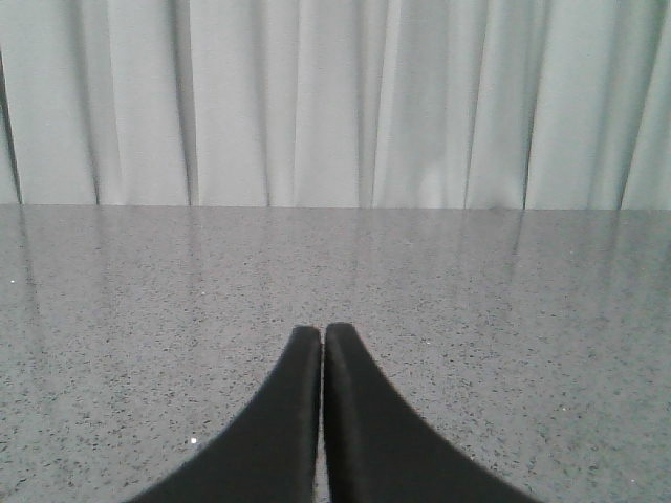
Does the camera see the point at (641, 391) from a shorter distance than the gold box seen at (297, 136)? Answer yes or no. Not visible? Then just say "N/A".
N/A
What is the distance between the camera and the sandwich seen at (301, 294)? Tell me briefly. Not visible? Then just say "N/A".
N/A
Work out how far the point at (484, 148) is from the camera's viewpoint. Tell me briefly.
The depth of the point at (484, 148) is 0.761 m.
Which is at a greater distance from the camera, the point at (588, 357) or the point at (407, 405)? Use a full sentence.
Of the point at (588, 357) and the point at (407, 405), the one sitting further away is the point at (588, 357).
